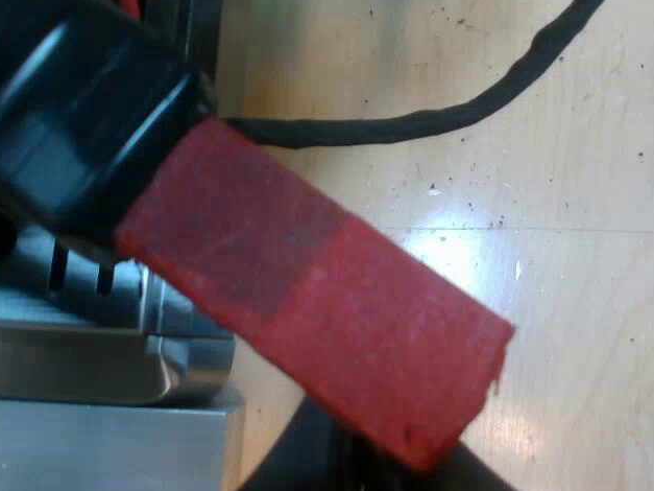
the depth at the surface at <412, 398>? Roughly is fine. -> 0.07 metres.
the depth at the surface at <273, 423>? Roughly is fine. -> 0.25 metres.
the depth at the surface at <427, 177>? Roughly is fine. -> 0.28 metres.
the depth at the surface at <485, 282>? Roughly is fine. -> 0.27 metres.
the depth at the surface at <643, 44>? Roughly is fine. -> 0.29 metres.
